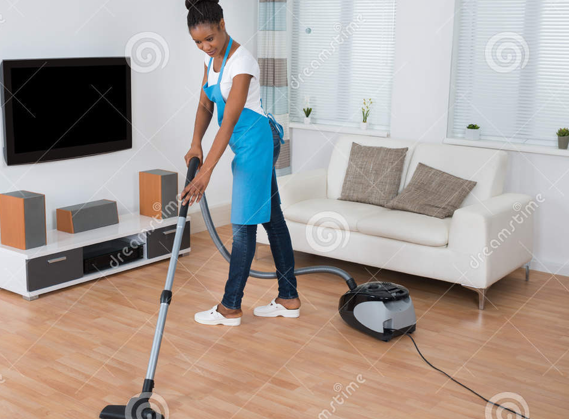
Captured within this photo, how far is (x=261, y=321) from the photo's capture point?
3.63 meters

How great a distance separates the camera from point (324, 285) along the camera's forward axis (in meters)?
4.24

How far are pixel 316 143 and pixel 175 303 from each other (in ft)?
7.80

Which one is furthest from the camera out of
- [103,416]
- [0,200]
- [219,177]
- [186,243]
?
[219,177]

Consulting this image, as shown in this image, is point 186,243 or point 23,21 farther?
point 186,243

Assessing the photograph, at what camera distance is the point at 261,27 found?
5748 millimetres

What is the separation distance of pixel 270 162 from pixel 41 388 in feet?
4.60

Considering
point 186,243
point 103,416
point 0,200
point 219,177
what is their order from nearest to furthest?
point 103,416, point 0,200, point 186,243, point 219,177

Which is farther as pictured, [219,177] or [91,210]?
[219,177]

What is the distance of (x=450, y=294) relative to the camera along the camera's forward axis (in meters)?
4.12

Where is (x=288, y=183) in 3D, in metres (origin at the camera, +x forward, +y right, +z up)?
(4.59, 0.02, 0.16)

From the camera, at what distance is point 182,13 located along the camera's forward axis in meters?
5.19

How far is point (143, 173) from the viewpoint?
4.79m

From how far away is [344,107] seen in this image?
573cm

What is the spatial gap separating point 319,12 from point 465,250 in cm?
268

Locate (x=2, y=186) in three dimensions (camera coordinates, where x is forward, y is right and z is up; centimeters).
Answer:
(407, -160, 13)

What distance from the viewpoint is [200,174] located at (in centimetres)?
292

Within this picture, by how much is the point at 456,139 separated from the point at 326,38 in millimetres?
1405

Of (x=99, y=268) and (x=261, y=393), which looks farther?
(x=99, y=268)

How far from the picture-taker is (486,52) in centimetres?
488

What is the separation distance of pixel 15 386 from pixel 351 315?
1.54 meters

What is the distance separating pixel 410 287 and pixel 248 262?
1192mm

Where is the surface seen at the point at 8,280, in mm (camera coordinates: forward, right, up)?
(3901, -1506, -384)
